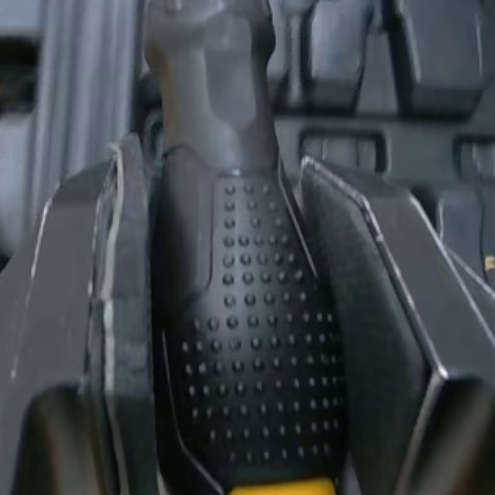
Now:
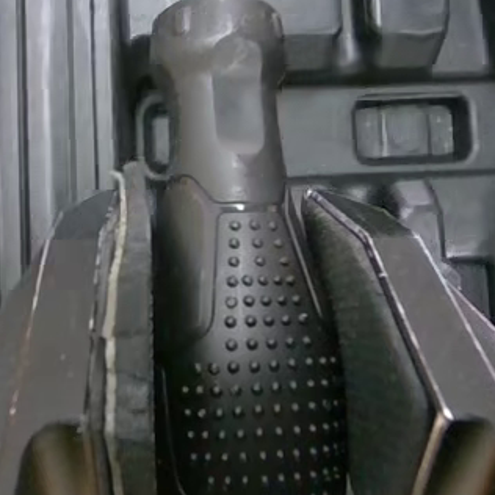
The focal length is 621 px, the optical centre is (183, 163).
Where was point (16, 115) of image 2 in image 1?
[64, 111]
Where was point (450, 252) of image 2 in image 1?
hidden
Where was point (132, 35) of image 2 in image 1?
[144, 70]
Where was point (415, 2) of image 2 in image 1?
[340, 60]
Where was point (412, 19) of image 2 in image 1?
[337, 71]
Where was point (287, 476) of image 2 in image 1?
moved
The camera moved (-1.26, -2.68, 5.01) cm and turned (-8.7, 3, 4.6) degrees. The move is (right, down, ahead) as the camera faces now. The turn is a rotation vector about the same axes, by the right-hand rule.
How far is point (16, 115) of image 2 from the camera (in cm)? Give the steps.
Match in image 1: (64, 111)
Lens distortion: small
Corrected for the turn = (64, 111) rotated by (8.7, -3, -4.6) degrees = (19, 24)
Parallax in y = 24 - 115 = -91 px
Pixels from centre = 24 - 163 = -139 px
Depth = (focal length * move down - pixels from centre * move ahead) / parallax = (621 * (-2.68) - (-139) * 5.01) / (-91) = (-1664.28 - (-696.39)) / (-91) = -967.89 / (-91) = 10.6 cm
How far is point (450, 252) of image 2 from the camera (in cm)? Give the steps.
Match in image 1: hidden, so can't triangulate
Depth: about 12.0 cm
